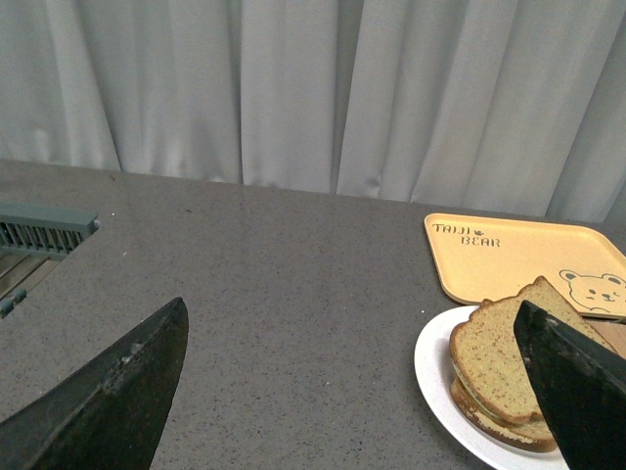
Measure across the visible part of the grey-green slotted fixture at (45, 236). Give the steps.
Actual size: about 8.6 cm
Opposite edges: (44, 255), (49, 206)
Size in pixels = sqrt((49 - 44)^2 + (255 - 206)^2) = 49 px
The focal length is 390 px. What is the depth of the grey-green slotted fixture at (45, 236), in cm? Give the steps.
Distance = focal length * actual size / size in pixels = 390 * 8.6 / 49 = 68.4 cm
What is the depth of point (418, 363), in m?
0.39
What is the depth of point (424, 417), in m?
0.37
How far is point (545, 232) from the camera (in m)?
0.68
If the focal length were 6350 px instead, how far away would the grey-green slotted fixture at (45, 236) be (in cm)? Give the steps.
Distance = focal length * actual size / size in pixels = 6350 * 8.6 / 49 = 1114.5 cm
